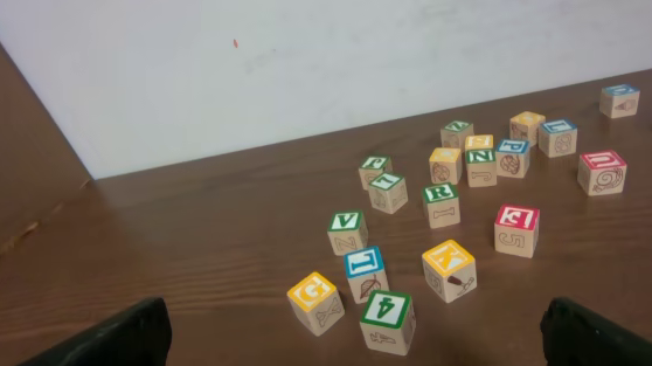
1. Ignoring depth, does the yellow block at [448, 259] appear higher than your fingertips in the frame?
yep
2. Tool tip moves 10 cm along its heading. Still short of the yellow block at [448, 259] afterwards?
yep
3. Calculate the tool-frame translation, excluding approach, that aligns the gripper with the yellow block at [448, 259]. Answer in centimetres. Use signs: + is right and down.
[+7.3, +10.6]
